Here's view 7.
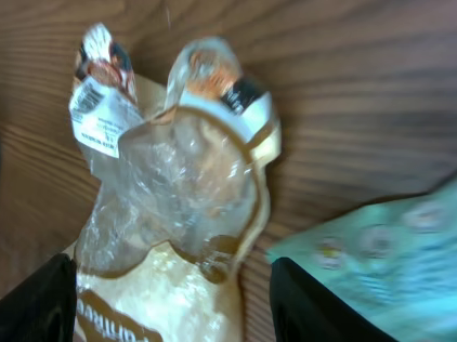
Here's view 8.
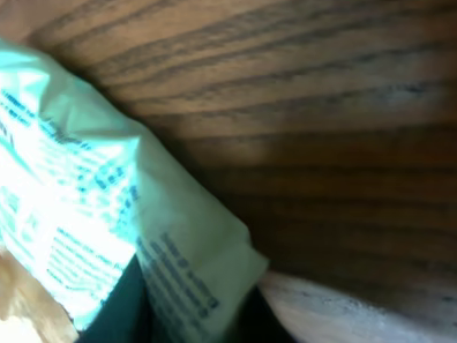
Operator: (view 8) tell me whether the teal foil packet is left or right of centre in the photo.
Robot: left
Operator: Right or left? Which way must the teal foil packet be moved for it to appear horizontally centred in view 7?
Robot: left
